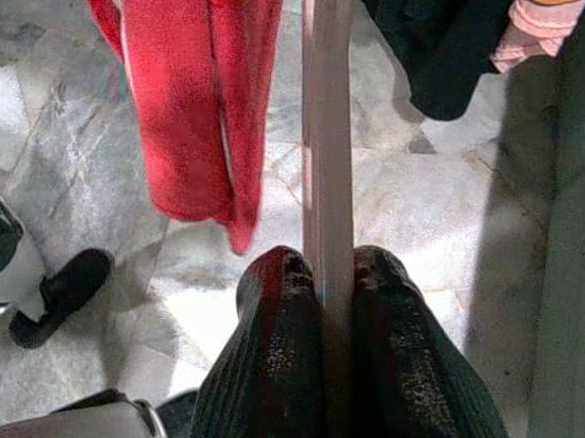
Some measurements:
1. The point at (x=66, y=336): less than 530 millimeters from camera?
no
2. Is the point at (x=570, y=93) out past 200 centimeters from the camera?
no
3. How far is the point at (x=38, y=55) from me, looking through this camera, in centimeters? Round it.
95 centimeters
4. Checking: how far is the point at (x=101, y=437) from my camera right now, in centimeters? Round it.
39 centimeters
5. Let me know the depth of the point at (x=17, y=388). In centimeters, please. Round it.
75 centimeters
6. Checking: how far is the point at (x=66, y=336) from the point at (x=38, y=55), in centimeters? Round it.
55 centimeters
